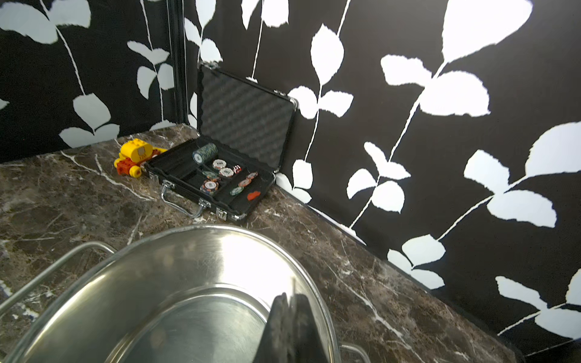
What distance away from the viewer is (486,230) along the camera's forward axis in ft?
1.36

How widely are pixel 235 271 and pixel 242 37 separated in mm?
546

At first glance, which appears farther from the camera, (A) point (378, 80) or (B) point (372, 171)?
(B) point (372, 171)

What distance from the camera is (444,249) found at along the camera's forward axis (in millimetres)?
469

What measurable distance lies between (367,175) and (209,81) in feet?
1.62

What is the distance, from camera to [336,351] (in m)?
0.20

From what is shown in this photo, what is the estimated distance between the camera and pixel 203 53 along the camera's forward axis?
0.64 m

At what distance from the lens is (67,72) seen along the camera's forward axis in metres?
0.50

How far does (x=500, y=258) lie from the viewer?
0.42m

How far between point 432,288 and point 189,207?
638 mm

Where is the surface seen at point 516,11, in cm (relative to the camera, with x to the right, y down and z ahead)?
(33.0, -23.5, 29.3)

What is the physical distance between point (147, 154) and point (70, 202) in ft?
0.59

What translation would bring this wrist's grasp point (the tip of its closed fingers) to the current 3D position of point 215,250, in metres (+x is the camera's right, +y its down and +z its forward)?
(-0.107, 0.036, 0.201)

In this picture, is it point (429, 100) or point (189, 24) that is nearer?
point (429, 100)

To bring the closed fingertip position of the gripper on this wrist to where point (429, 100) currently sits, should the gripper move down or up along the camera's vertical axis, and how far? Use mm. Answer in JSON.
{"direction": "up", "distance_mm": 203}

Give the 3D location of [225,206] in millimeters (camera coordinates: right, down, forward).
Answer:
(-145, 44, 473)

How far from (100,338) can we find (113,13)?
0.68 metres

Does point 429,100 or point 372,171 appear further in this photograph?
point 372,171

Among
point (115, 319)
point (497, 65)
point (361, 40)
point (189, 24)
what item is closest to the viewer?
point (115, 319)

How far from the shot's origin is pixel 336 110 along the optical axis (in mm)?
489

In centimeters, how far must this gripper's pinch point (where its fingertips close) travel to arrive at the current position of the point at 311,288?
16.3

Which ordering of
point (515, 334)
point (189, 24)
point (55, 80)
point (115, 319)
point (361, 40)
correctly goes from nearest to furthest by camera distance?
point (115, 319), point (361, 40), point (515, 334), point (55, 80), point (189, 24)

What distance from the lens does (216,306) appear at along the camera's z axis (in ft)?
1.16

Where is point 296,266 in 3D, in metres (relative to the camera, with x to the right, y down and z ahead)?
(0.011, 0.095, 0.260)

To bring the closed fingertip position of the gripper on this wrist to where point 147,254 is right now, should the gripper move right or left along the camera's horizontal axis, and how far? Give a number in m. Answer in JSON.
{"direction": "left", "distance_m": 0.168}

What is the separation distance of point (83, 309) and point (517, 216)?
65.6 cm

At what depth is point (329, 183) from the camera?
573mm
